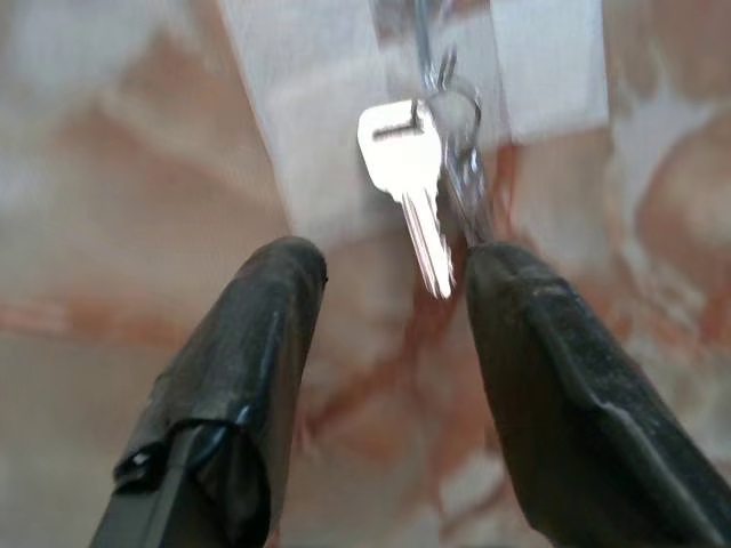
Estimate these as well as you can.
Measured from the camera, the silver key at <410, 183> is 12.5 cm away.
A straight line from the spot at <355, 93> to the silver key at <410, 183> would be 2.7 cm long.
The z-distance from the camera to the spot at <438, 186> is 13.0 cm.
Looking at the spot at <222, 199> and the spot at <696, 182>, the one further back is the spot at <696, 182>.
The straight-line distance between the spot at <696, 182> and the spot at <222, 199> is 16.3 cm.
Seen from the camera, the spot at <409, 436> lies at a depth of 15.4 cm.
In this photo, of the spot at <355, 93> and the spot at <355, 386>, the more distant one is the spot at <355, 386>.
